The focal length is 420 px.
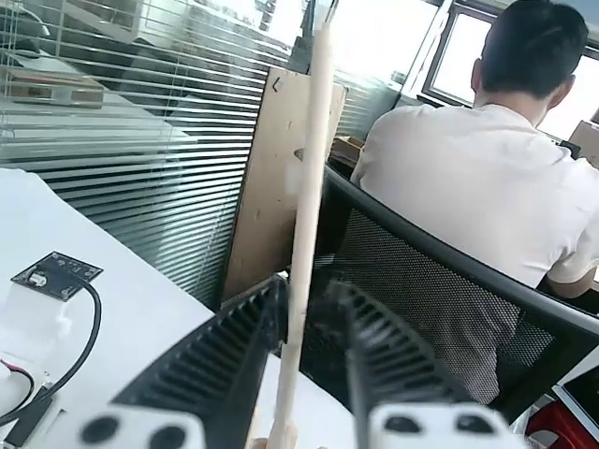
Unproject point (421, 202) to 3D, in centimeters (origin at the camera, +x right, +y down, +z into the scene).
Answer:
(19.8, -3.9, 74.0)

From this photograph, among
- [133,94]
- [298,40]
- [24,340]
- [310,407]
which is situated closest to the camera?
[24,340]

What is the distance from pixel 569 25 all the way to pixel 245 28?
0.715 m

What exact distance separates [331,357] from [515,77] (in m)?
0.578

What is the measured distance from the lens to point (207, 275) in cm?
136.7

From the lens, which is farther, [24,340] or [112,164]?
[112,164]

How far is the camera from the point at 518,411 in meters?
0.636

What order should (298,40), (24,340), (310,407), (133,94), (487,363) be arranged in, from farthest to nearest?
(298,40), (133,94), (487,363), (310,407), (24,340)

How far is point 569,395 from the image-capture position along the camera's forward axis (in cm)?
120.6

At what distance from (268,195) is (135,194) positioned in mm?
421

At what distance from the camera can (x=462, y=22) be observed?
87.89 inches

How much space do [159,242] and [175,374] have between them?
110.3 centimetres

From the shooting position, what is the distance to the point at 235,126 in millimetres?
1171

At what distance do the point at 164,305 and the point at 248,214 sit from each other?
2.534 ft

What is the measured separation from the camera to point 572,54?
688 mm

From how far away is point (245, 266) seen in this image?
1.370 m

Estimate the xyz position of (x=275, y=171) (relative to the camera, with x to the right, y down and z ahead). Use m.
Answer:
(-0.101, -0.163, 1.294)

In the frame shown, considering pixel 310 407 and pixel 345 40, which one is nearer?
pixel 310 407

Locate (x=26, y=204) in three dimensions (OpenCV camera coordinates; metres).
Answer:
(-0.393, -0.028, 0.590)

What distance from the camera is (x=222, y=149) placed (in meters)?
1.167

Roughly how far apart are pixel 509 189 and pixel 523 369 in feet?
0.919

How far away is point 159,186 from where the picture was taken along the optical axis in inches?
41.34
